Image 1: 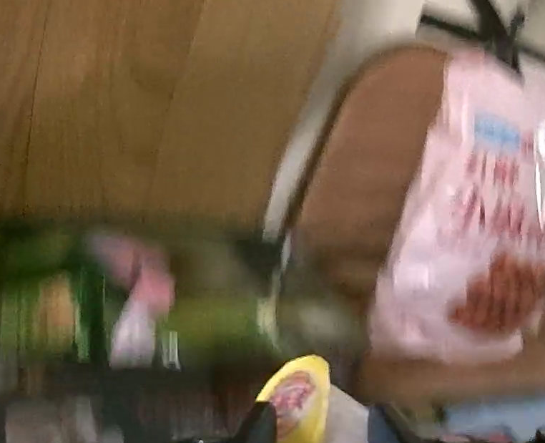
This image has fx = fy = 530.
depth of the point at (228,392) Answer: 24.2 centimetres
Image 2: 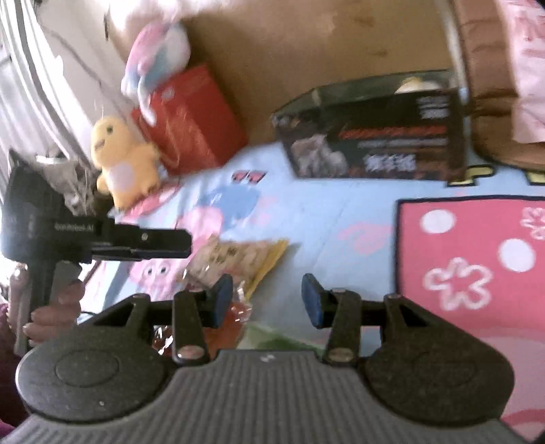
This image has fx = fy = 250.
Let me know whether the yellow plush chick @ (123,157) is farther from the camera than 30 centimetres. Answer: yep
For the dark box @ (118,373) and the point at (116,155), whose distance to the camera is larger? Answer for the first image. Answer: the point at (116,155)
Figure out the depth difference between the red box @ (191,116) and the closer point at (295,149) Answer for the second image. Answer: 14.4 centimetres
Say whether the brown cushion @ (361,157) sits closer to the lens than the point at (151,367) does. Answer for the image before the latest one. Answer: nope
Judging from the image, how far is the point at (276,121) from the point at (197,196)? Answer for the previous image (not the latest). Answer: 7.8 centimetres
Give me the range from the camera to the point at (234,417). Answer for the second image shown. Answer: 3.6 centimetres
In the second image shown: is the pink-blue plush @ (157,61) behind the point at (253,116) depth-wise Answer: nope
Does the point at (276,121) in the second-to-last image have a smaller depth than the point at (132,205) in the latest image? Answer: yep
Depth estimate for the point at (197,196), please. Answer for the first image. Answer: 38.4 centimetres
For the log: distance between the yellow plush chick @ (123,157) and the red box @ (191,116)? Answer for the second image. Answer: 20.0 centimetres
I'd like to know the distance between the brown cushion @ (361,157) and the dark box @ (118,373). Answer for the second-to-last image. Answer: 25.3 centimetres
